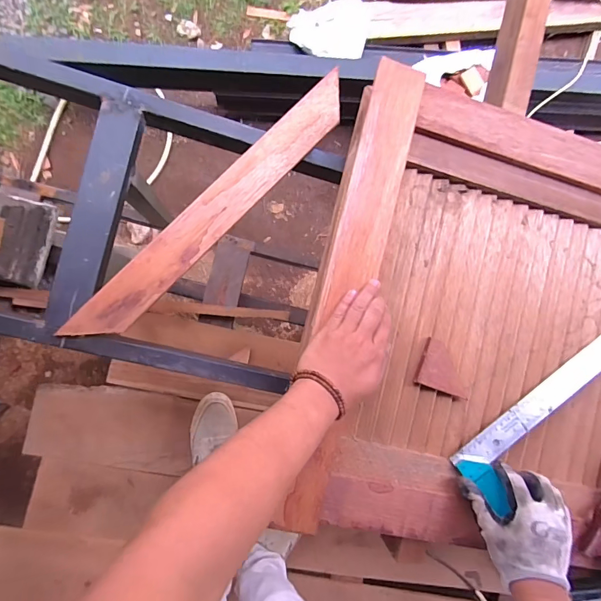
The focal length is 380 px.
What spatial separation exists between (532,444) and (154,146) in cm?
161.7

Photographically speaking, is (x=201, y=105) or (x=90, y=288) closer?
(x=90, y=288)

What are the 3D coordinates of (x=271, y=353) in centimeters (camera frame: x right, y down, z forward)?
(-7.3, 13.5, 96.3)

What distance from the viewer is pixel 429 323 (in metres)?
0.529

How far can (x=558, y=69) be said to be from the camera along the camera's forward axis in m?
1.507

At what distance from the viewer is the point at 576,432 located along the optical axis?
1.856 feet

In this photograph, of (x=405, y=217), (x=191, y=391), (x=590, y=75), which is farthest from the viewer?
(x=590, y=75)

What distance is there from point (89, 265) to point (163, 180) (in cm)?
117.2

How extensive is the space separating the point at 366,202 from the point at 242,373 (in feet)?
1.046

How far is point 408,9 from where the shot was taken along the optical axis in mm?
1456

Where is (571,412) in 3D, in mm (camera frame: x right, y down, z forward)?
(404, 167, 566)

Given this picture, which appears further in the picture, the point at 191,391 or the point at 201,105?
the point at 201,105

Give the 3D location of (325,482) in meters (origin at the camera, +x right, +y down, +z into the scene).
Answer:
(0.031, 0.226, 0.472)

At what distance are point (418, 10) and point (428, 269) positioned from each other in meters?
1.432

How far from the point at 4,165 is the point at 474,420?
6.143 feet

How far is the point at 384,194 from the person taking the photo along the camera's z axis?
1.580 feet

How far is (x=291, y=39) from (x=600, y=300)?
1473 mm

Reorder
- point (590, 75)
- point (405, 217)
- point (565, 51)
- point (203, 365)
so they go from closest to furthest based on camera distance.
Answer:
point (405, 217) → point (203, 365) → point (590, 75) → point (565, 51)

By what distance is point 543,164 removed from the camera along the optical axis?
20.62 inches

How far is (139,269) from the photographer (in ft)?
1.826

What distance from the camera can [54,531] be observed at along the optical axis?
2.883ft

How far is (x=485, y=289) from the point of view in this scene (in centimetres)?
54.3

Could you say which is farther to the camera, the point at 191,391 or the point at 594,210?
the point at 191,391
